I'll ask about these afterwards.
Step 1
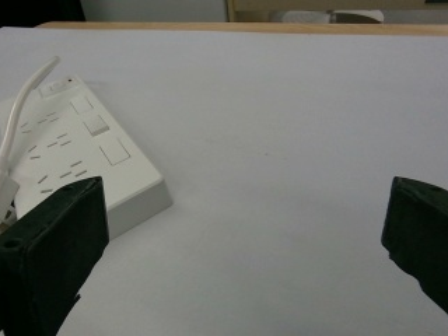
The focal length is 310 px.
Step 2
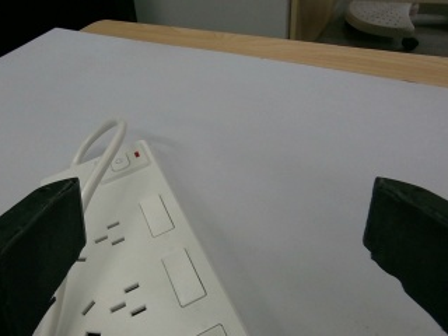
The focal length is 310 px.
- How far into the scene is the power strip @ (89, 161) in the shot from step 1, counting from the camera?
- approx. 0.207 m
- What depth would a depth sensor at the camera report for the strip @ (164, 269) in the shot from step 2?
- approx. 0.157 m
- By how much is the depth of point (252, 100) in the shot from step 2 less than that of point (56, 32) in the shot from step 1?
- 0.231 m
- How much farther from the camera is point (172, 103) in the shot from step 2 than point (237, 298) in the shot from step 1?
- 0.159 m
